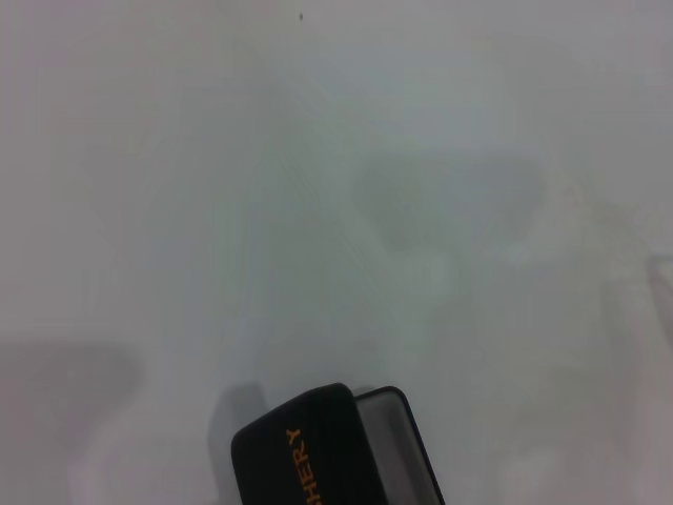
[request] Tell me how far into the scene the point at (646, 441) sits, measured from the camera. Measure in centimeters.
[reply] 31.5 cm
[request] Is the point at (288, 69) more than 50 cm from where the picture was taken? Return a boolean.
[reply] False
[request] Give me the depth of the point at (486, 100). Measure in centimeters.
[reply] 38.3 cm
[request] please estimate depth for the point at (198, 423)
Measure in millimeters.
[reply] 281 mm
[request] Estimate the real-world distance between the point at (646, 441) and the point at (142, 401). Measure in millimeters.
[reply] 239 mm
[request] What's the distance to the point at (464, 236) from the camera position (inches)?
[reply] 13.5 in
